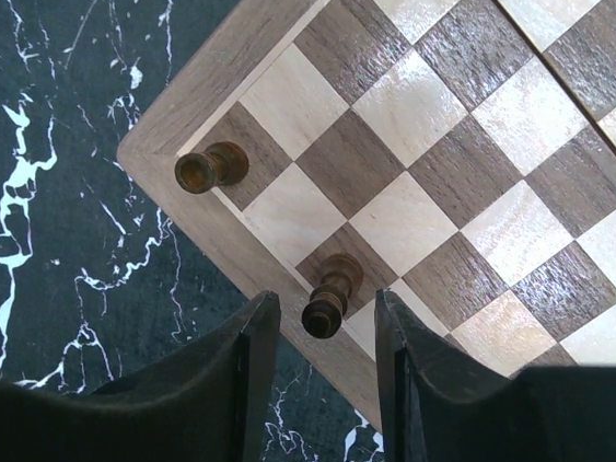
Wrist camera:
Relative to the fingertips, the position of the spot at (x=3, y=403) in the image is lower.
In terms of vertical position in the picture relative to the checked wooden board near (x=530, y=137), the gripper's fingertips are further down.
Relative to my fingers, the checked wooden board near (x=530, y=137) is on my right.
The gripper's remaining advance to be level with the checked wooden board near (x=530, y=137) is 5.4 cm.
